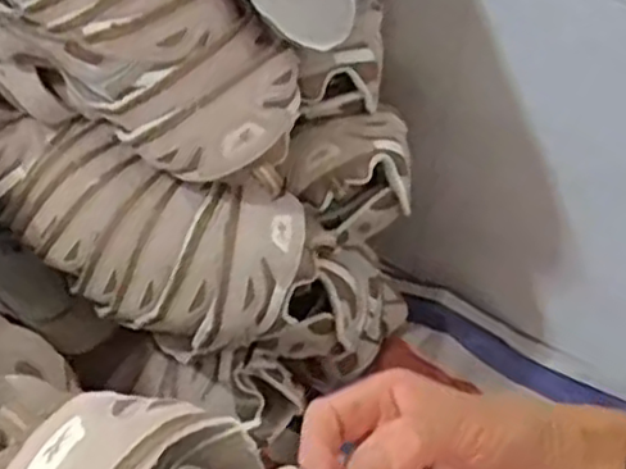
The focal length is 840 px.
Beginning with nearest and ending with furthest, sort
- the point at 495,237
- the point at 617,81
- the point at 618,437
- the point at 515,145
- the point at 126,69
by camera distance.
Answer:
the point at 618,437, the point at 126,69, the point at 617,81, the point at 515,145, the point at 495,237

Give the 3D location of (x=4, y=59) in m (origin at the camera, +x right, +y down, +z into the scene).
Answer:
(-0.298, -0.169, 0.801)

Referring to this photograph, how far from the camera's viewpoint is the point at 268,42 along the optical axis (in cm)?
71.0

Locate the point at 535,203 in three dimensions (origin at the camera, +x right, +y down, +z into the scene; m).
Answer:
(0.258, -0.037, 0.981)

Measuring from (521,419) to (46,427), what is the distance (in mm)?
252

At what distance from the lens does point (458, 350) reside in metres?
1.003

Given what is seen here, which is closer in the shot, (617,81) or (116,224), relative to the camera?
(116,224)

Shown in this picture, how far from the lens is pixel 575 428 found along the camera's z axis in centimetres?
35.0

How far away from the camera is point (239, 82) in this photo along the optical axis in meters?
0.688

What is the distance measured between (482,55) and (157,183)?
1.243 ft

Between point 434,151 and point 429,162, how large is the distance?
0.64 inches

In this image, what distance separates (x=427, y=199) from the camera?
1.056m

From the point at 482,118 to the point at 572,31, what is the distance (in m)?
0.156

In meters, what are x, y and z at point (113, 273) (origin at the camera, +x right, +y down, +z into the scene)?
(-0.176, 0.035, 0.736)

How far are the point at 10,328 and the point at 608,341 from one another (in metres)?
0.720

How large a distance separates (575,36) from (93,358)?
0.572 m

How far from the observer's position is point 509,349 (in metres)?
1.018

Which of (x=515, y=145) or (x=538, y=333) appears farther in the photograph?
(x=538, y=333)

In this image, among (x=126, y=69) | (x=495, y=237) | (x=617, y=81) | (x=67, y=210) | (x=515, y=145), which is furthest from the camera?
(x=495, y=237)

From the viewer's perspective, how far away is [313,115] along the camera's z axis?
808 millimetres

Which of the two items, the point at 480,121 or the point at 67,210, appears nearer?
the point at 67,210

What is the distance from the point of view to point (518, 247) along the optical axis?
3.388 ft

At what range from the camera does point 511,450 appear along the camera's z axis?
0.339 m
